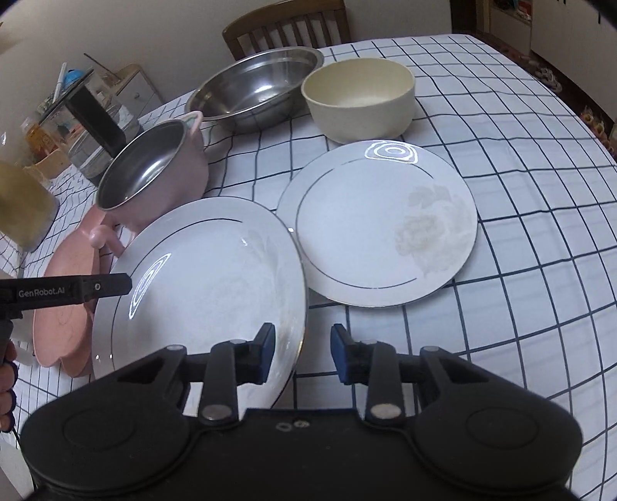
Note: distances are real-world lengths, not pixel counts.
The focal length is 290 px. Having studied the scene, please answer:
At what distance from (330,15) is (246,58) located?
73.3 centimetres

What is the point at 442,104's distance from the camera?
26.3cm

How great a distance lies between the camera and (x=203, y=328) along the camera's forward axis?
21.3 centimetres

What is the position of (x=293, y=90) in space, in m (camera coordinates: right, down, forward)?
(-0.010, -0.179, 0.262)

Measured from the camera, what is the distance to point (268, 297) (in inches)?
8.10

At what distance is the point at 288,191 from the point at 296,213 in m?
0.024

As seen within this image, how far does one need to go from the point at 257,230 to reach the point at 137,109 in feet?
3.342

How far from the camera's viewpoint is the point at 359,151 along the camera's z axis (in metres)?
0.243

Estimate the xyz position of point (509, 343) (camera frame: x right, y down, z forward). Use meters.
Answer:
(0.134, 0.052, 0.146)

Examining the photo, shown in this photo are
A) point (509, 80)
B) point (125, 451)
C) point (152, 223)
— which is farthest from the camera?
point (509, 80)

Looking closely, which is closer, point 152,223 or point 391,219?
point 391,219

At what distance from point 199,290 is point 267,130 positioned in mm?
205

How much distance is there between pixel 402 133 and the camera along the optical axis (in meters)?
0.253

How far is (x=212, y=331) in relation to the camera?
0.209 metres

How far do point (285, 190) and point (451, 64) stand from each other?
332 millimetres

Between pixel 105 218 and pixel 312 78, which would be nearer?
pixel 312 78

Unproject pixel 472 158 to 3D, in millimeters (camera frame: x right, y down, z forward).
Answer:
(156, -96, 219)

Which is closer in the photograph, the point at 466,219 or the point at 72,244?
the point at 466,219

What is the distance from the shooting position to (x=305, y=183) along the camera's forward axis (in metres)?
0.244

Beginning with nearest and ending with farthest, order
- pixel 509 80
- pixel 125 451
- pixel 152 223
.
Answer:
pixel 125 451 < pixel 152 223 < pixel 509 80

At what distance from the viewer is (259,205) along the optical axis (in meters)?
0.214

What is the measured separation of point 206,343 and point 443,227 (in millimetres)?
198

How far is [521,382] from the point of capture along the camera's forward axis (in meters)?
0.131
